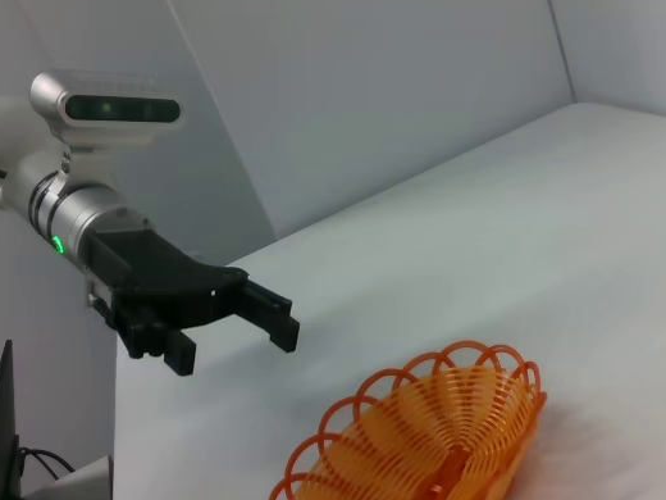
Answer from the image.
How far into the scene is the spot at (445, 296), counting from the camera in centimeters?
62.4 cm, roughly.
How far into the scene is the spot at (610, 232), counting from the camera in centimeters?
61.1 cm, roughly.
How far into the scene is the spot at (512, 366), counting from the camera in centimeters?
50.2 cm, roughly.
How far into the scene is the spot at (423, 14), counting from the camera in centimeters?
87.0 cm, roughly.
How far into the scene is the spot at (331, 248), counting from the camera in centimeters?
81.9 cm, roughly.
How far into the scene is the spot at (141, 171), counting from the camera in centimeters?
123.8 cm, roughly.
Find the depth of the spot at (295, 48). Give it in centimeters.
Roughly 85.0 cm from the viewpoint.
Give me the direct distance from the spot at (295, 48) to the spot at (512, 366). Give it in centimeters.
Looks like 48.3 cm.
